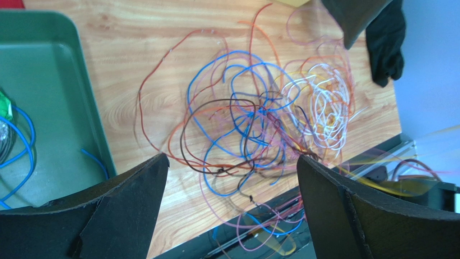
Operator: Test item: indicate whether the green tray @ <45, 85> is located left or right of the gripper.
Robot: left
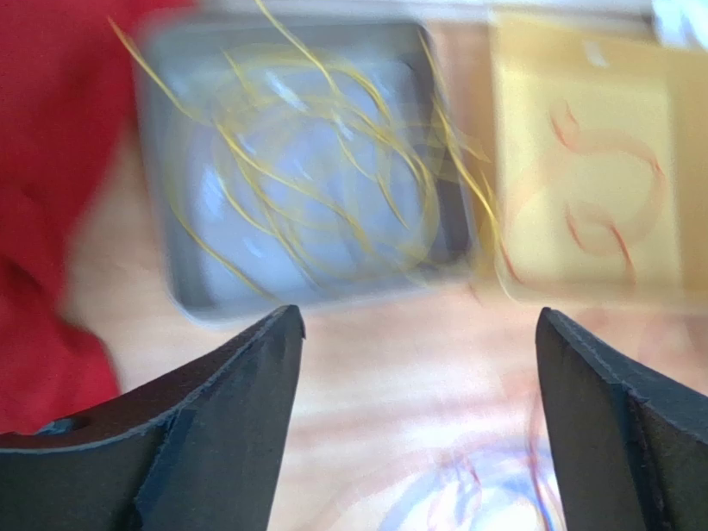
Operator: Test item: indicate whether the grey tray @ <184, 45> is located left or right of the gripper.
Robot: left
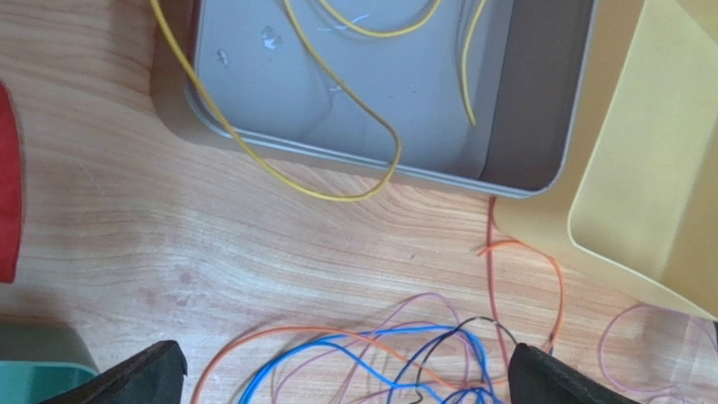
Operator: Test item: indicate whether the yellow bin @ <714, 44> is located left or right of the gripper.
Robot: right
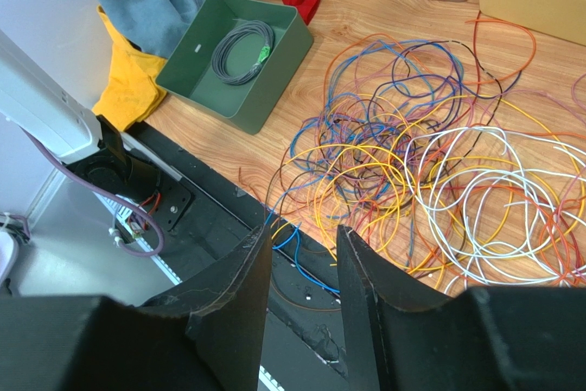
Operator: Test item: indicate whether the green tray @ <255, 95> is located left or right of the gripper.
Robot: left
